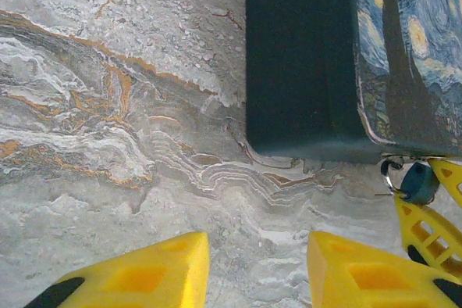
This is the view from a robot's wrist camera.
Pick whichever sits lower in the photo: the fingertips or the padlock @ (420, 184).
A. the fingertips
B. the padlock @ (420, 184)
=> A
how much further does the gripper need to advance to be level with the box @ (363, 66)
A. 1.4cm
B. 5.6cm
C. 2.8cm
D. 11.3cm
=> B
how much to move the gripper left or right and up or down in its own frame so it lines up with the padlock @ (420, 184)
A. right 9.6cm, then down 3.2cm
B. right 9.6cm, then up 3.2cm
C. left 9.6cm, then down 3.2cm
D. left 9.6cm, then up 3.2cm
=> A
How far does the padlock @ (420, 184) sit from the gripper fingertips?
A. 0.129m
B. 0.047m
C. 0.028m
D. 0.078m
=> A
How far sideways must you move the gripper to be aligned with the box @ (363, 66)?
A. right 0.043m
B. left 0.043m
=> A
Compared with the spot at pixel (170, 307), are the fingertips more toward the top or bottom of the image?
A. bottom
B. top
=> B
